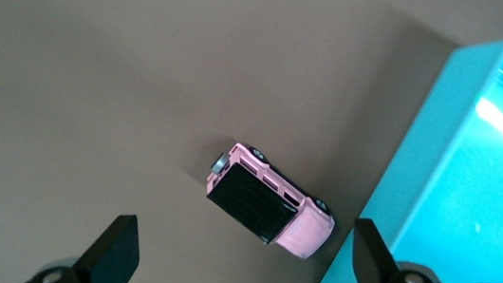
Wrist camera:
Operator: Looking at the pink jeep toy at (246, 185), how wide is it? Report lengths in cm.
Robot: 5.6 cm
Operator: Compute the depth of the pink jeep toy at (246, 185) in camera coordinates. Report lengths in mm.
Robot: 315 mm
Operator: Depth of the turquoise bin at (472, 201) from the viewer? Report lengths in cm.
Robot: 34.9 cm
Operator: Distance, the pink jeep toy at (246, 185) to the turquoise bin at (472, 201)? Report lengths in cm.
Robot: 21.8 cm
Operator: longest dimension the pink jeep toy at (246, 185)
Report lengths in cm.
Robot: 12.3 cm
